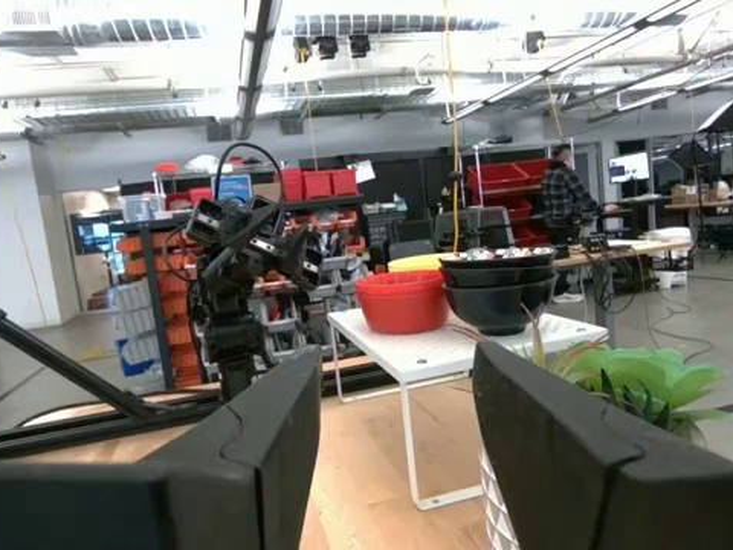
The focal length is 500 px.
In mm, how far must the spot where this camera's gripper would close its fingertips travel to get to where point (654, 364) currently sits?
243

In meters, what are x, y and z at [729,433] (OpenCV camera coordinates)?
(1.576, 0.689, 2.205)

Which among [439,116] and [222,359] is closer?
[222,359]

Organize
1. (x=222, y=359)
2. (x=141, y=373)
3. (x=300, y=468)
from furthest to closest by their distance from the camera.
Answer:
1. (x=141, y=373)
2. (x=222, y=359)
3. (x=300, y=468)

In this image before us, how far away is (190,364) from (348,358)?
213.0 cm

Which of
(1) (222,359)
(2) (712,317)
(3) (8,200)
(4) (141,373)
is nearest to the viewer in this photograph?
(1) (222,359)

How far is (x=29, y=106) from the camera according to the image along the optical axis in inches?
164.53

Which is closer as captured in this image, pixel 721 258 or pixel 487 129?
pixel 487 129

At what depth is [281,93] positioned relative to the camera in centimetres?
449.9

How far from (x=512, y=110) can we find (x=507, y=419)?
523.3cm

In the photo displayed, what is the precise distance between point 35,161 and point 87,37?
166.3 cm

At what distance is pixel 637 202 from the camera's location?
4.65 m

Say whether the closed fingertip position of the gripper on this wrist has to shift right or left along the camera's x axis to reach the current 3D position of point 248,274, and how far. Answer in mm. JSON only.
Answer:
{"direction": "left", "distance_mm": 157}

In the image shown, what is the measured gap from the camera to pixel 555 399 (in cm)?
7.7

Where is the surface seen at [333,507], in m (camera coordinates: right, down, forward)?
(-0.032, 0.224, 0.473)

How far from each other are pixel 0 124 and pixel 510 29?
4483 millimetres

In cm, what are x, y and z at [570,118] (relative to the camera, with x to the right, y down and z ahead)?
(198.7, -153.0, 492.8)

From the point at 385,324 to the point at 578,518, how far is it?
1.615ft

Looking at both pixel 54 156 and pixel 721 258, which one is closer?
pixel 54 156

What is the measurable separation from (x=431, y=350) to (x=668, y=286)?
15.228 ft

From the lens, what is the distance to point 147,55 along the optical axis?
3900 millimetres

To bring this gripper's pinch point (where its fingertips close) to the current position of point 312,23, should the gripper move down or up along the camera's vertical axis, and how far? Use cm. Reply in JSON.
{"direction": "up", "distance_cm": 182.9}

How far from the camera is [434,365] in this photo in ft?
1.47

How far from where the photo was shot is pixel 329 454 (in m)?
0.58

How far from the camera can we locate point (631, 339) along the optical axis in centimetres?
346.1

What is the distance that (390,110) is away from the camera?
4.70 meters

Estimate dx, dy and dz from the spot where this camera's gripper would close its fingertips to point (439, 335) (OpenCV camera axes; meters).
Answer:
(0.072, 0.046, 0.433)
